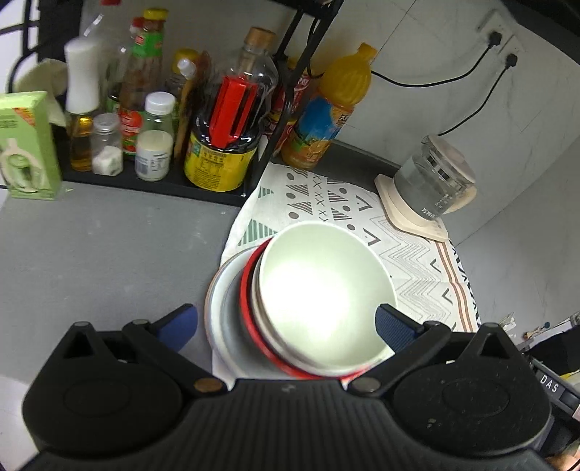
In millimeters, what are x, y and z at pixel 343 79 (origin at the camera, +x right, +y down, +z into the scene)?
(90, -262, 373)

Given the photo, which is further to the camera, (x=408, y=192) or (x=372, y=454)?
(x=408, y=192)

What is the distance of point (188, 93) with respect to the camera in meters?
0.296

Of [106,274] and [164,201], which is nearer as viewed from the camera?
[106,274]

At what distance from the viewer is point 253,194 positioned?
1.243ft

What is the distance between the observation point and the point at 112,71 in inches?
10.57

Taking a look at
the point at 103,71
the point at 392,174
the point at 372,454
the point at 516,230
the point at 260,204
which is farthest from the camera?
the point at 516,230

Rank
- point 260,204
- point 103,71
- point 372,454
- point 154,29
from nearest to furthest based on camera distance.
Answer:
1. point 372,454
2. point 154,29
3. point 103,71
4. point 260,204

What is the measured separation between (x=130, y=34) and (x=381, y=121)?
0.525m

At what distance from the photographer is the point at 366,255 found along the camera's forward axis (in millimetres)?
286

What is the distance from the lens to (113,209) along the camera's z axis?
12.58 inches

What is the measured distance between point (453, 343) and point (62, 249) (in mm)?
394

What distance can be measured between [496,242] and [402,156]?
29.26 inches

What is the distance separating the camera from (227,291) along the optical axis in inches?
11.00

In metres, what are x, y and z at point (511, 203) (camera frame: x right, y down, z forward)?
(0.992, -0.168, 0.877)

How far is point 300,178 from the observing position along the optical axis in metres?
0.507

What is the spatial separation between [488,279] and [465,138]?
28.52 inches

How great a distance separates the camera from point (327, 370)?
0.200 metres

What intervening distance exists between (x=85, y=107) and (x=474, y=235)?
1.422 metres

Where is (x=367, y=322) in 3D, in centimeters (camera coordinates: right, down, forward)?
(8.4, 8.4, 26.4)

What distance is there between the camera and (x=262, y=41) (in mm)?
243

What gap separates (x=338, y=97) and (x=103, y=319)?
1.523 ft
